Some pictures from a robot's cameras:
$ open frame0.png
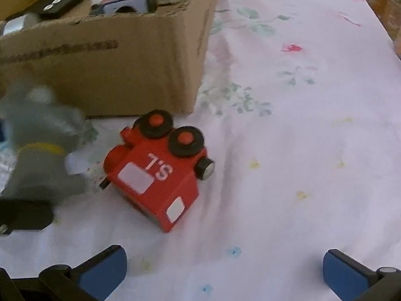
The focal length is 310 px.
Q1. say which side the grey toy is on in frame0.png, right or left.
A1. left

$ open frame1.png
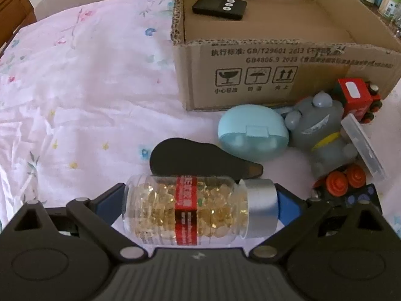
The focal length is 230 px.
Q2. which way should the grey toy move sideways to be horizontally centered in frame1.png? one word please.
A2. left

